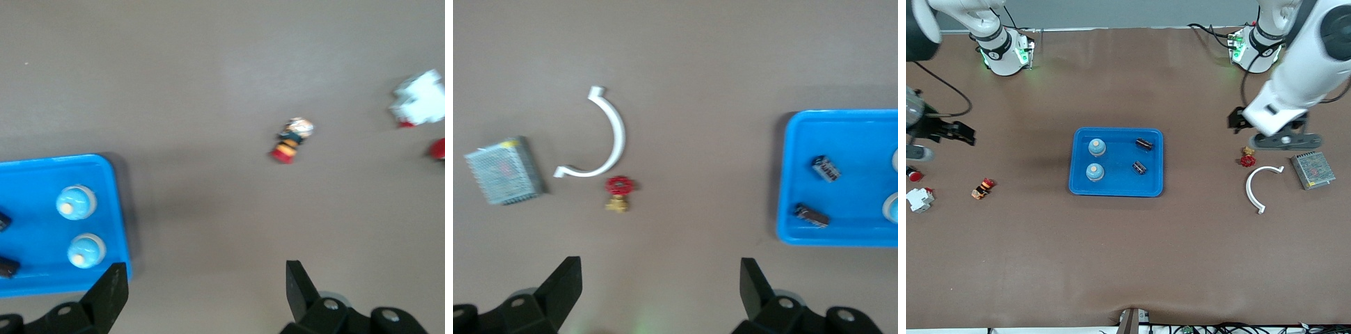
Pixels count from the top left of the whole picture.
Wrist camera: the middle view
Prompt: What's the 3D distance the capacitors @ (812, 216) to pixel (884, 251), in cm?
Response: 19.3 cm

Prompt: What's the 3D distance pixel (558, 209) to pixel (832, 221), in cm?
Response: 57.3 cm

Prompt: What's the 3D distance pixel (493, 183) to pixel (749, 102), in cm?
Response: 52.9 cm

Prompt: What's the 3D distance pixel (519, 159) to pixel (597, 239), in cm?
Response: 22.8 cm

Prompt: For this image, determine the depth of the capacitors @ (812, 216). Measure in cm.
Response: 51.7 cm

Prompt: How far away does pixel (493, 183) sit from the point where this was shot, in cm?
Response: 53.8 cm

